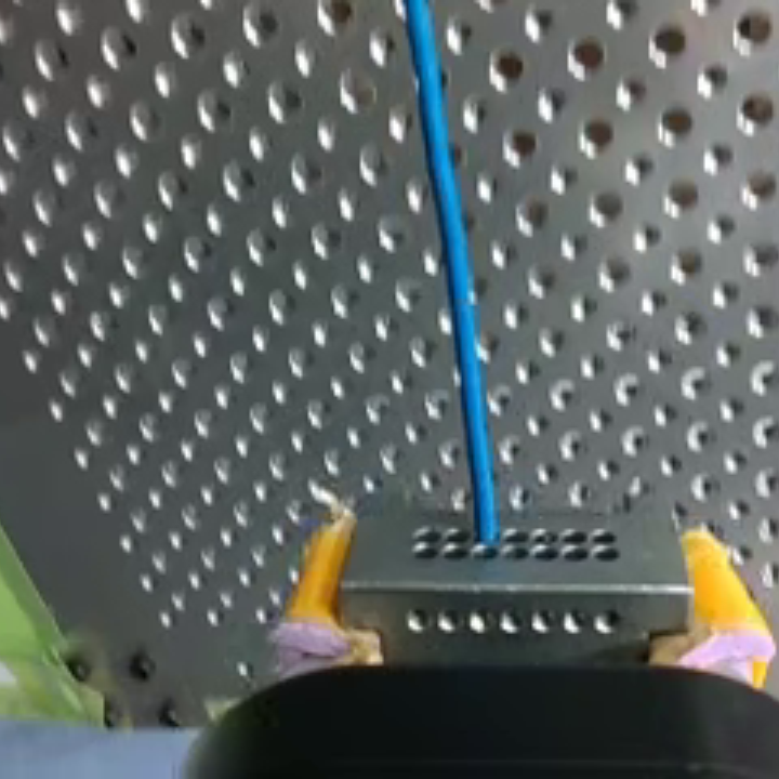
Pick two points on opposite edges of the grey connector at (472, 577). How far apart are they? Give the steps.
Real size ≈ 4.1 cm
Opposite edges: (345, 577), (686, 577)
Apparent size = 686 − 345 = 341 px
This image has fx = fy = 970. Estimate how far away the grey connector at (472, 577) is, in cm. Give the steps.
Distance from the camera = focal length × real size ÷ apparent size = 970 × 4.1 ÷ 341 = 11.7 cm
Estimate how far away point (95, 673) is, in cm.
41.0
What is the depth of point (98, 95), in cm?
26.7
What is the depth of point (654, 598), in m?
0.115
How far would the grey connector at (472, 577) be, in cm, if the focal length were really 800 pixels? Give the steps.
Distance from the camera = focal length × real size ÷ apparent size = 800 × 4.1 ÷ 341 = 9.6 cm
